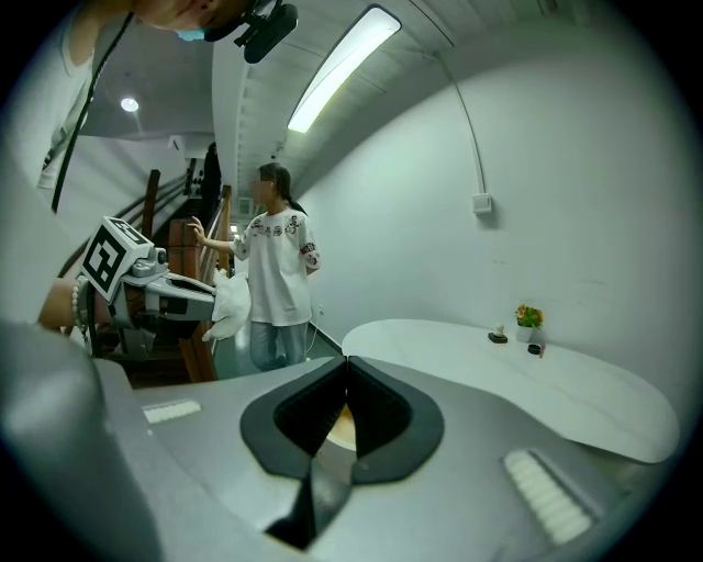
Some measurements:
1. Checking: how far is the point at 405,290 from my camera right now, in meters?
Approximately 1.07 meters
2. For this photo, is the point at 345,259 or the point at 471,272 closer to the camera?
The point at 471,272
3. depth of the point at 243,170 relative to the point at 417,202, how much more
Report lengths in meters.
Approximately 1.32 meters
4. What's the distance from my viewpoint to the point at 341,306, in meters?
Approximately 1.75 meters
